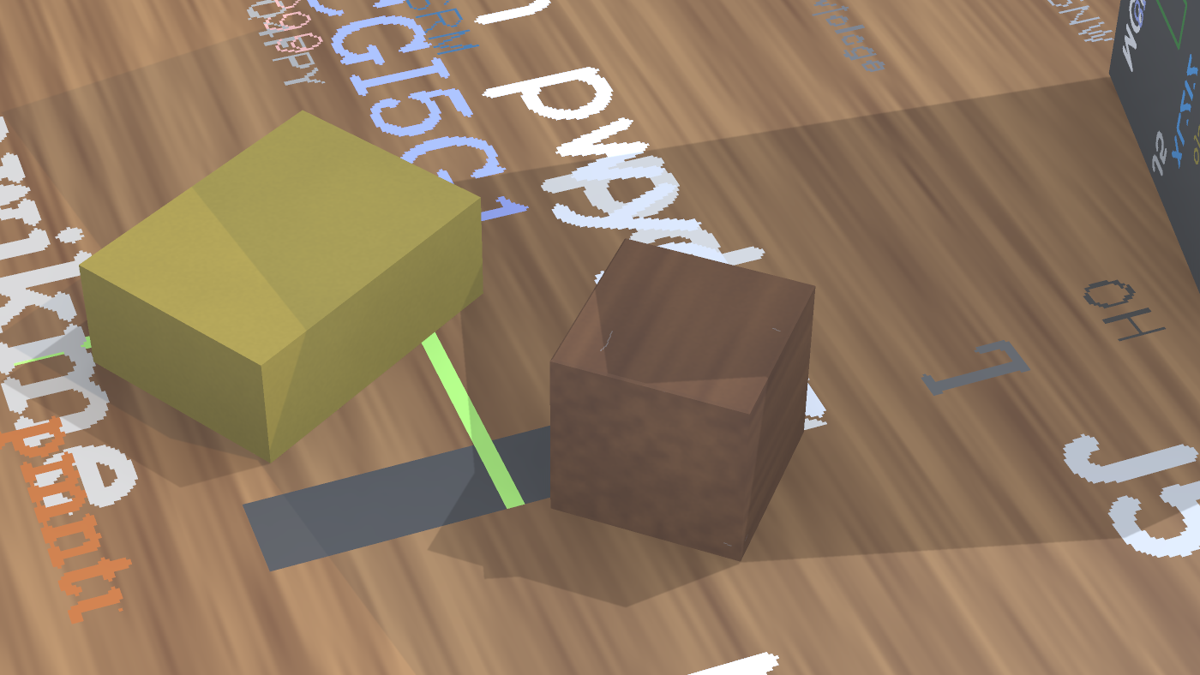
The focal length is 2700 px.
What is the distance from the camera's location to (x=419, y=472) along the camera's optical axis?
41.6 centimetres

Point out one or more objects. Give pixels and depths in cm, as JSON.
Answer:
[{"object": "block", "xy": [284, 283], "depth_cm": 41.9}]

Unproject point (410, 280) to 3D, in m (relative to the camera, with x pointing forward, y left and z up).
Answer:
(0.429, 0.030, 0.009)

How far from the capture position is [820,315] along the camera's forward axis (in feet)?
1.462

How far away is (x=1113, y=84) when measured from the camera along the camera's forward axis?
49.6cm

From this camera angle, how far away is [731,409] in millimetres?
383

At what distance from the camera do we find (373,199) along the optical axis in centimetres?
43.5

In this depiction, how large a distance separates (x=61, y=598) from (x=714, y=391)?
10.1 centimetres

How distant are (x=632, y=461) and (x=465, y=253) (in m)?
0.059

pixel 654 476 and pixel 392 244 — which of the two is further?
pixel 392 244

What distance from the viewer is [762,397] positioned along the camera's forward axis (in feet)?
1.273

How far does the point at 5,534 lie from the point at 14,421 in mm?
25

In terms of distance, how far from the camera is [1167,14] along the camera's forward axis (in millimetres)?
459

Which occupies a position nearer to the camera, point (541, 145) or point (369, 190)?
point (369, 190)

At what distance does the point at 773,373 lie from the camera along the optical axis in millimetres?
391

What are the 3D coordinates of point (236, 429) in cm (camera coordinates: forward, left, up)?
(41.9, 5.7, -1.4)

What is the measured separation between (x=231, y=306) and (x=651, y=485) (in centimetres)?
7.1

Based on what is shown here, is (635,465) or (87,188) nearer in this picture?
(635,465)
